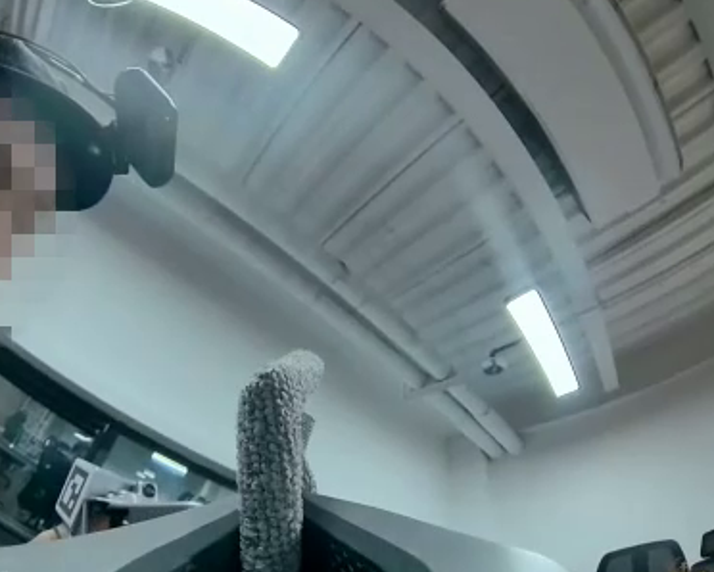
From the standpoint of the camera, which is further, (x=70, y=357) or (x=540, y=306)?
(x=540, y=306)

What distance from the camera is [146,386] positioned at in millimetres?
1497

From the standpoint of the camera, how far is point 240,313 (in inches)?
93.19

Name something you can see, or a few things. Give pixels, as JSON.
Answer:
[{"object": "cloth", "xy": [273, 528]}]

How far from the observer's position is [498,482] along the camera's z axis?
3021 mm

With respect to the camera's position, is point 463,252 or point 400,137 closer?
point 400,137

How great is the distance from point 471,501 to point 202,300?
378.6 centimetres

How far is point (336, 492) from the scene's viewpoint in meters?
2.040

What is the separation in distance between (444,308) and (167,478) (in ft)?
9.146

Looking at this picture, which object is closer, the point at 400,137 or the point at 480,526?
the point at 400,137

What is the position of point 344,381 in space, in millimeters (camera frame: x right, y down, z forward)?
(-102, 937, 2795)

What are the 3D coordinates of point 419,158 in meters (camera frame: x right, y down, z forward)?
(0.469, -0.925, 2.148)

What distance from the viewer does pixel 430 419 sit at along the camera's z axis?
140.41 inches

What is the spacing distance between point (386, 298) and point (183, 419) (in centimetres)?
211.6

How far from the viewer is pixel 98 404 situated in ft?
4.034

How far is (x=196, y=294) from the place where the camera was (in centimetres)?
215.9

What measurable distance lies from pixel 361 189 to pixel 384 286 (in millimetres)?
949

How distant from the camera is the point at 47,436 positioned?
3.169ft
